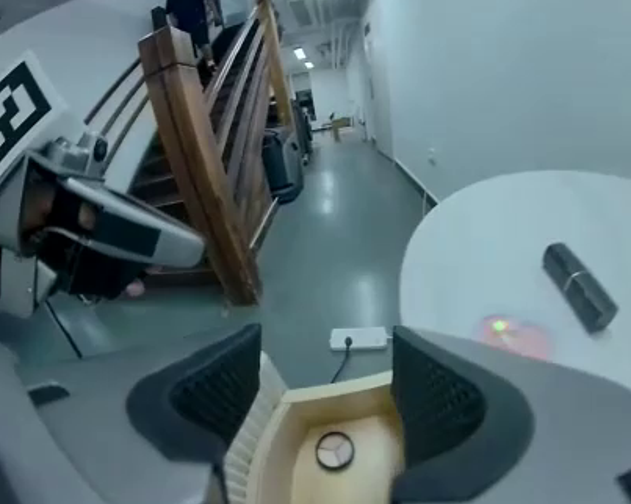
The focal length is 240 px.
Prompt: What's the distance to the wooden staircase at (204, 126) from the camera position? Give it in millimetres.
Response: 830 millimetres

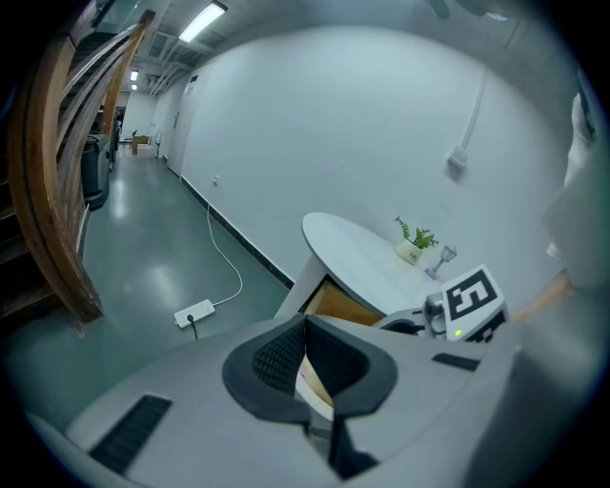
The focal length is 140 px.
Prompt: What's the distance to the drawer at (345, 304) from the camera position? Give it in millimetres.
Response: 420 millimetres

